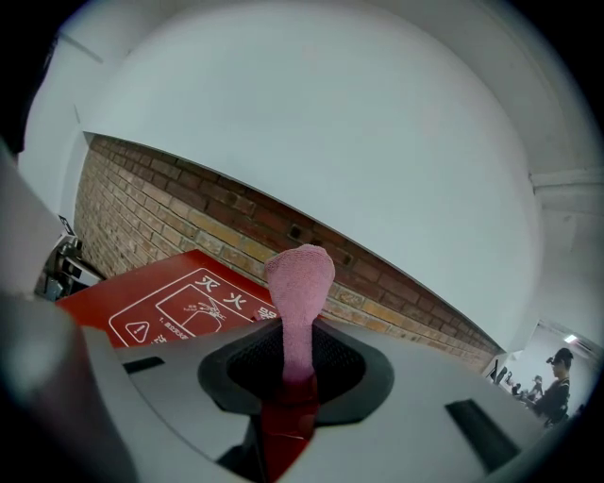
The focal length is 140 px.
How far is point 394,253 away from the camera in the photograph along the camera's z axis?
31.6 centimetres

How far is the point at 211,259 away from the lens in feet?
0.64

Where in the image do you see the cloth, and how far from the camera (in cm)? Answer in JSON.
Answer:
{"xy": [301, 282], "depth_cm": 10.1}

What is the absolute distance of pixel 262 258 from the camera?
469mm

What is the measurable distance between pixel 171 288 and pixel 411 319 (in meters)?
0.78

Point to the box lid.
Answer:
[170,308]

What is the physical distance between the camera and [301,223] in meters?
0.45

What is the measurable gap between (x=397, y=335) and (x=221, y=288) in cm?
72.0

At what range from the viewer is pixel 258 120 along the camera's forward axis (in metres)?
0.28

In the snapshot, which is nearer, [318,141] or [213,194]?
[318,141]

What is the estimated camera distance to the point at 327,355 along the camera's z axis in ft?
0.25

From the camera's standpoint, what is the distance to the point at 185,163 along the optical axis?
1.405 ft

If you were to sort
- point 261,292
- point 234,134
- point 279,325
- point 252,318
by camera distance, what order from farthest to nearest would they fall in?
point 234,134 → point 261,292 → point 252,318 → point 279,325

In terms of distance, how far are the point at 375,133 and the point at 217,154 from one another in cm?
39.5

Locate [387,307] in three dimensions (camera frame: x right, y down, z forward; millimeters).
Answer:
(342, 242, 485)

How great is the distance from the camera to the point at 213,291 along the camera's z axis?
0.470ft

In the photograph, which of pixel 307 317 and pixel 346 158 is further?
pixel 346 158

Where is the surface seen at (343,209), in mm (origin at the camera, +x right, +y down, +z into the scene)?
(95, -80, 305)

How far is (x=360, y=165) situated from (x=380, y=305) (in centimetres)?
48.9
